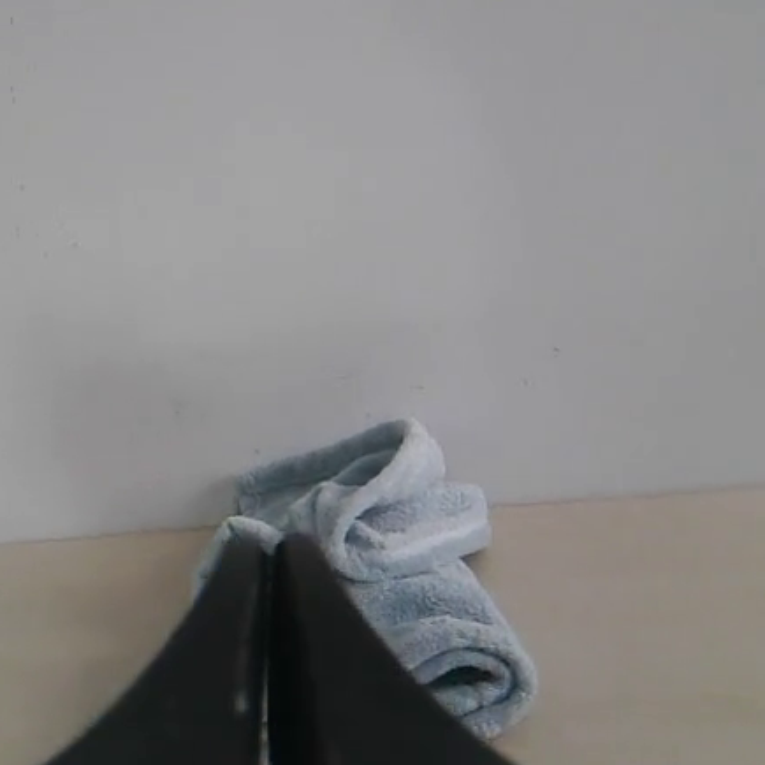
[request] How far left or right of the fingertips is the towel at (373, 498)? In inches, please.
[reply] right 2.6 inches
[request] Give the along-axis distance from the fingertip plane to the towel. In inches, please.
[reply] ~14.9 inches
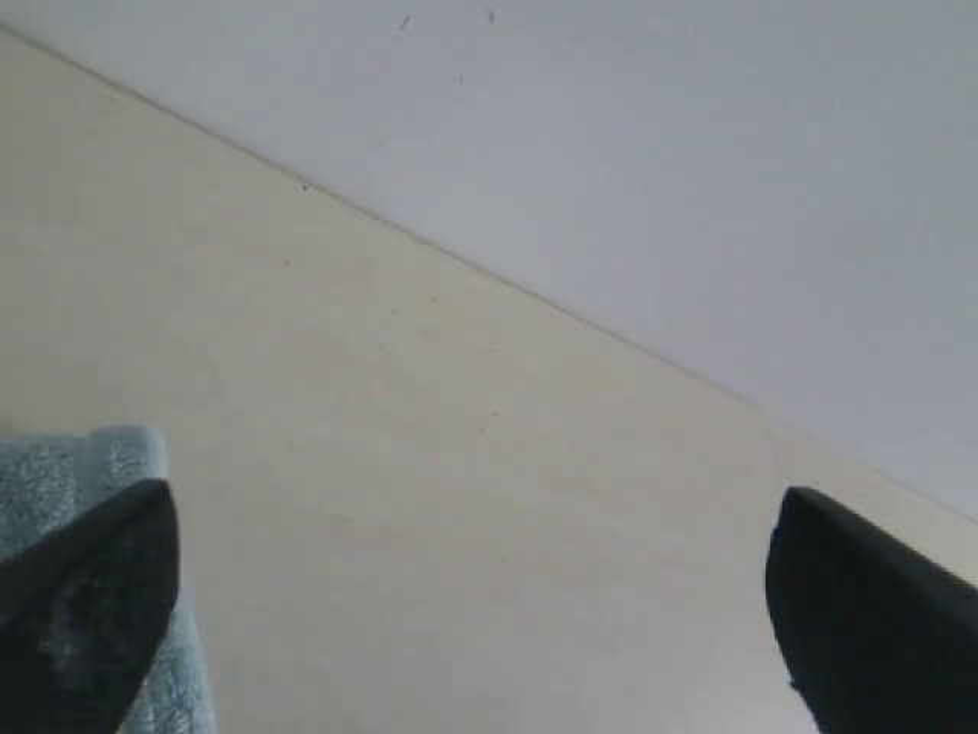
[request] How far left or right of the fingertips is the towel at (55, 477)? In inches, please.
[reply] left 4.9 inches
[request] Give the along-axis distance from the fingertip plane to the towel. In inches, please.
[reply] ~3.7 inches
